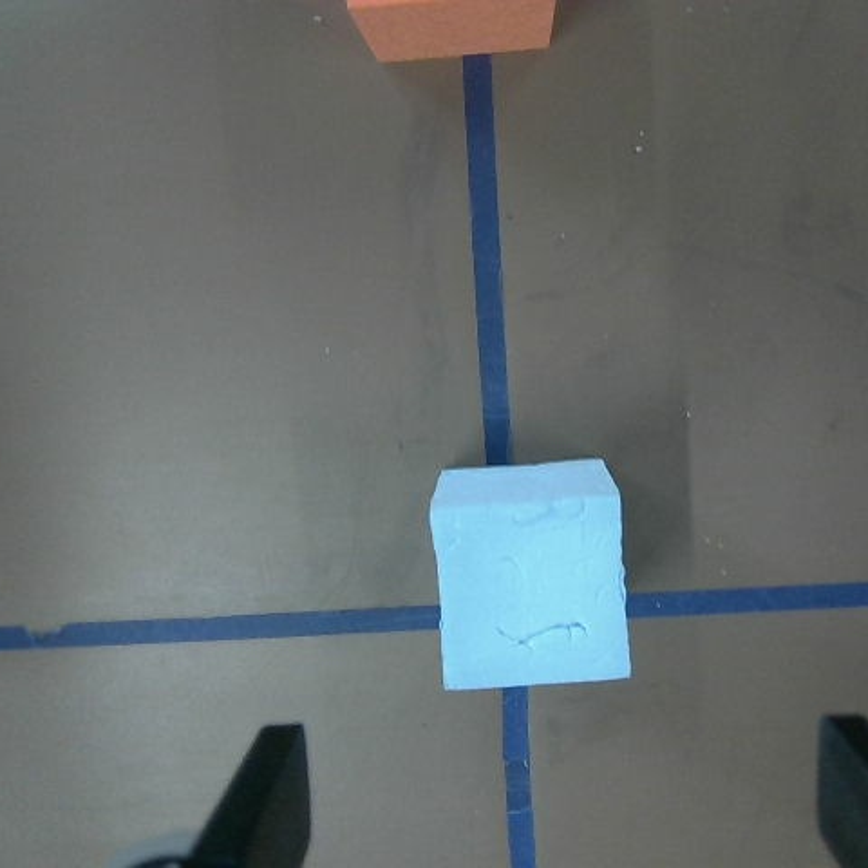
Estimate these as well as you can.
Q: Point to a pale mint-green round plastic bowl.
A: There isn't a pale mint-green round plastic bowl in this view.
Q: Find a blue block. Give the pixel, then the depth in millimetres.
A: (528, 572), 259 mm
